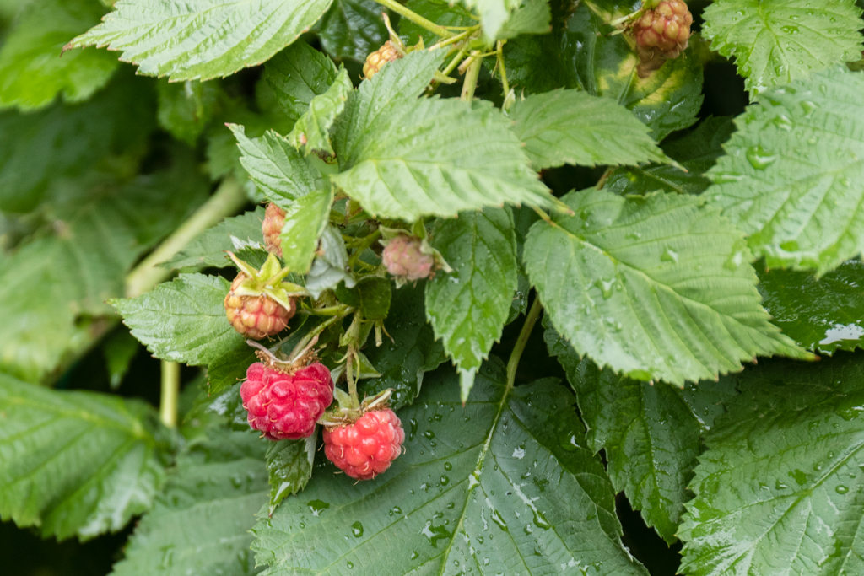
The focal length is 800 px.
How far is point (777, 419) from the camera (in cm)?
17.5
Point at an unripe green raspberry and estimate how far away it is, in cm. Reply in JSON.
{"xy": [256, 313], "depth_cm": 15.1}
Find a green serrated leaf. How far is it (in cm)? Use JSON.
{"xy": [651, 288], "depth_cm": 14.5}
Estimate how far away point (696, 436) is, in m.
0.178
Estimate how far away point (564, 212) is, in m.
0.153
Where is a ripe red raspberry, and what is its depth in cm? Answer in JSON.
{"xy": [286, 400], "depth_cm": 15.5}
